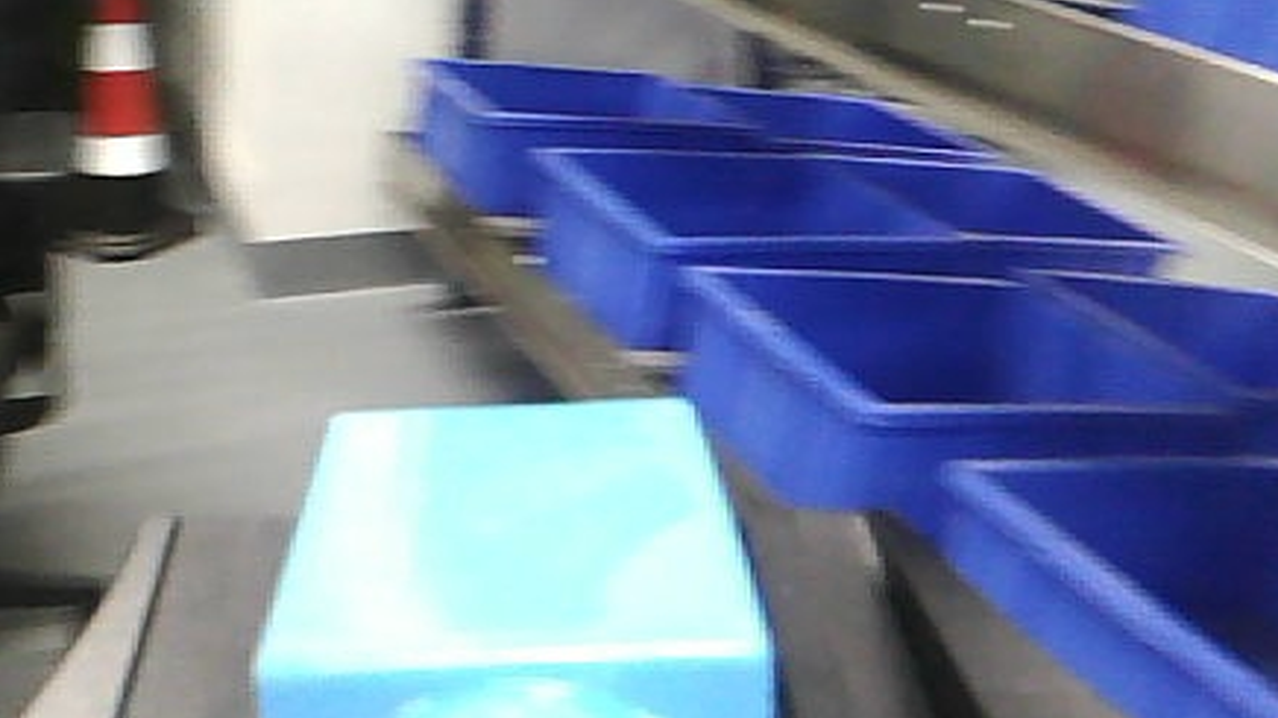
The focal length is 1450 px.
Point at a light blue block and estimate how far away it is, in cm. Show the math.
Position in the image: (517, 654)
Edge pixels: (259, 688), (772, 688)
Span in pixels = 772 - 259 = 513 px
Actual span: about 3.0 cm
Depth = focal length * actual span / span in pixels = 1450 * 3.0 / 513 = 8.5 cm
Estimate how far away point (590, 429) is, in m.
0.111
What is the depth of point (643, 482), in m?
0.104
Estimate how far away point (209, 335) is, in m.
2.519
